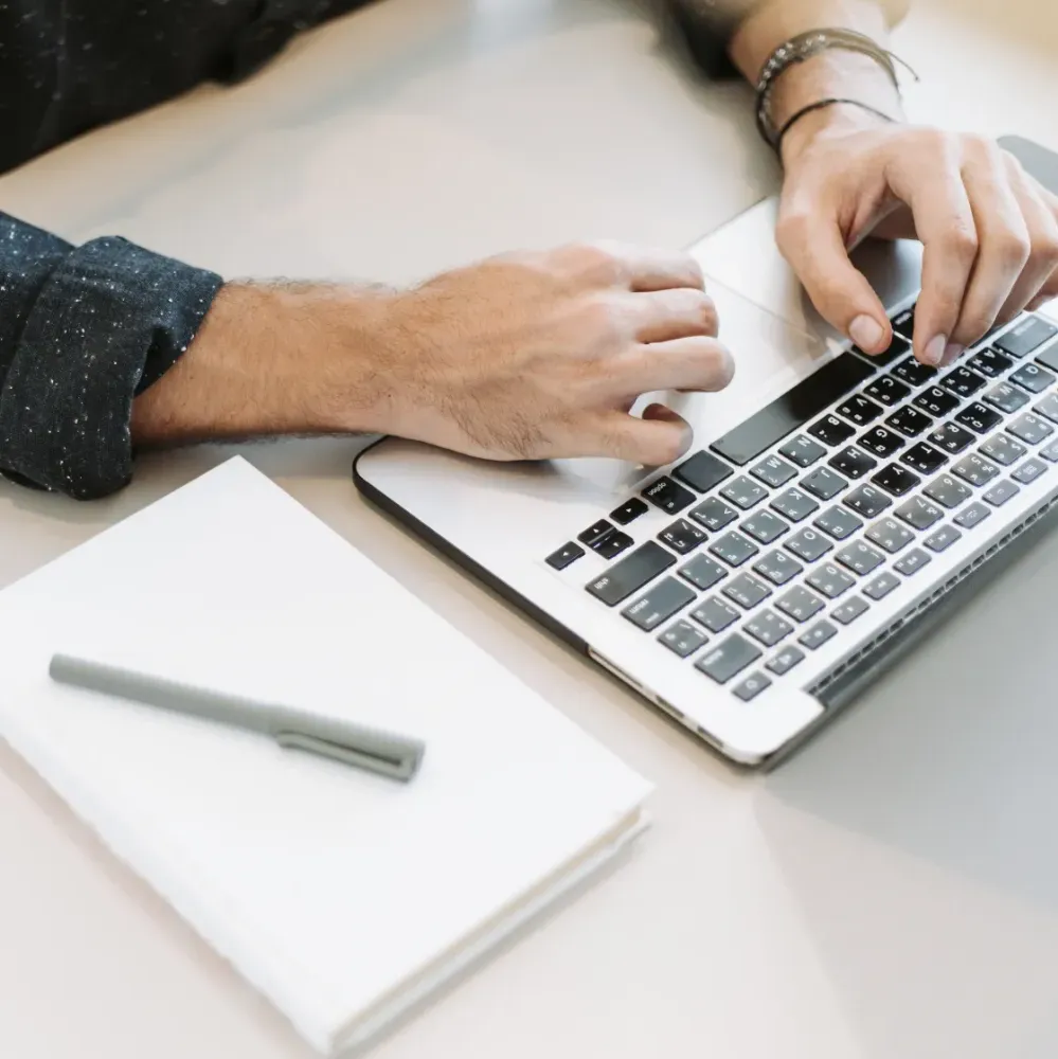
Q: Teleop here, how wide is the pen at (252, 718) so I can set the jaws in m? Return JSON.
A: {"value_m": 0.01}
Q: How much length does the pen at (252, 718) have in m? Return JSON.
A: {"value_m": 0.14}
